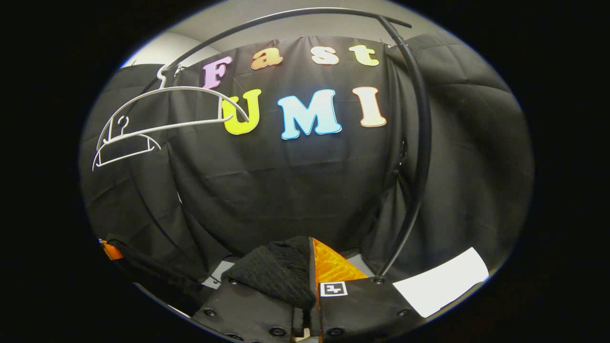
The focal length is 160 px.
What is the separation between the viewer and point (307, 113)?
0.774 meters

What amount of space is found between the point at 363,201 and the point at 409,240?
431mm

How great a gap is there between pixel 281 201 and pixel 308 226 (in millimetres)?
254

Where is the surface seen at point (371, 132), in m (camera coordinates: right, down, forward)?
(0.377, -0.280, 0.800)

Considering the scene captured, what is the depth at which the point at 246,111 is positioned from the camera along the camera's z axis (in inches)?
31.00

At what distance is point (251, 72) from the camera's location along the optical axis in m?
0.731

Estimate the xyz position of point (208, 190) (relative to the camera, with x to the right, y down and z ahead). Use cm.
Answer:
(-63.5, 11.7, 83.6)

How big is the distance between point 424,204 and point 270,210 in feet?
2.879

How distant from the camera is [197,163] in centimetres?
79.4

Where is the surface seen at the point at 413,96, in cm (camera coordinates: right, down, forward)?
(62.9, -52.2, 60.3)

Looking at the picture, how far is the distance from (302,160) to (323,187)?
8.18 inches

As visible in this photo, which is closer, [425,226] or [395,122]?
[425,226]

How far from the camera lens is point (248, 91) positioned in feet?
2.483

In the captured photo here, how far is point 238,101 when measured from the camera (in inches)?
30.28

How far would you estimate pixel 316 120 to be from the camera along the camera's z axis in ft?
2.574

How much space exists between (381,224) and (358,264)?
1.344 ft

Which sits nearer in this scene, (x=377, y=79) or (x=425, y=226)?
(x=425, y=226)

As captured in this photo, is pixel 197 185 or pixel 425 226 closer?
pixel 425 226

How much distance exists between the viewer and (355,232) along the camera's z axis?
3.308 ft

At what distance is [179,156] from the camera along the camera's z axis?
74.4 cm

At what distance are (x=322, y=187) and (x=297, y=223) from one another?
307 mm
